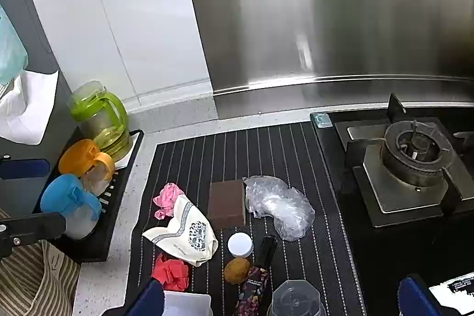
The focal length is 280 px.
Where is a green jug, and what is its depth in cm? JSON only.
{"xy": [99, 113], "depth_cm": 41.6}
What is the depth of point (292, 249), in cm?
35.6
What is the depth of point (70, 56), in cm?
37.5
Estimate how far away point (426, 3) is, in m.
0.376
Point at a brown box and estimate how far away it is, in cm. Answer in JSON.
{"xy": [227, 195], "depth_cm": 38.4}
